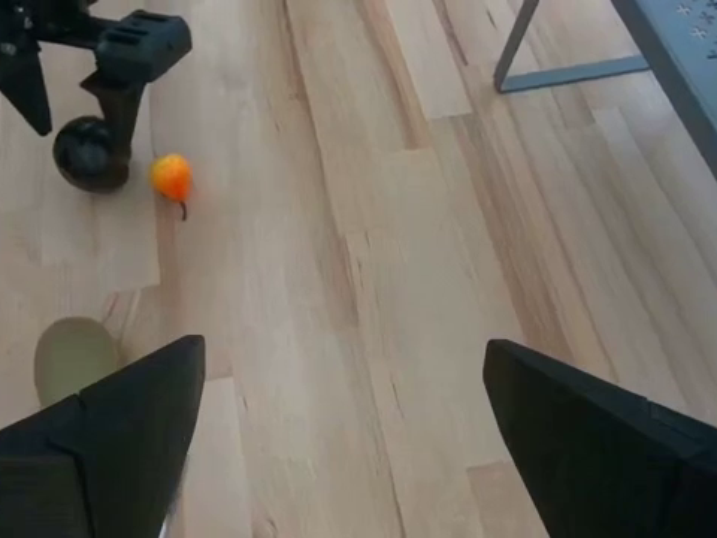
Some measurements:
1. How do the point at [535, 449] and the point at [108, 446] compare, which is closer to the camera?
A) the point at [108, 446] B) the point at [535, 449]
A)
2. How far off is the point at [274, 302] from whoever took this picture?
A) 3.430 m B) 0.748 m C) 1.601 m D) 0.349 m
D)
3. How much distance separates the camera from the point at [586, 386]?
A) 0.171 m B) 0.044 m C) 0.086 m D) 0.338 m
C)
